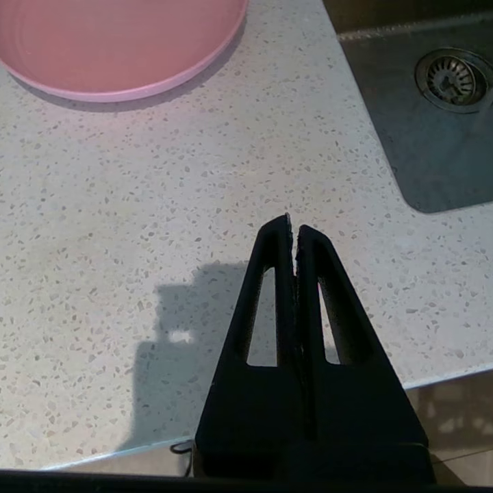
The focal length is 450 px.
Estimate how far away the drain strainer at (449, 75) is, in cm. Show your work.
Real size ≈ 10.5 cm
Edge pixels: (421, 59), (484, 96)
Size in pixels = √((484 − 421)² + (96 − 59)²) = 73 px
Depth = focal length × real size / size in pixels = 450 × 10.5 / 73 = 64.7 cm
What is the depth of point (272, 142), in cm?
31.2
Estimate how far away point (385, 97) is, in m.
0.636
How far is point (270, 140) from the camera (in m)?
0.313
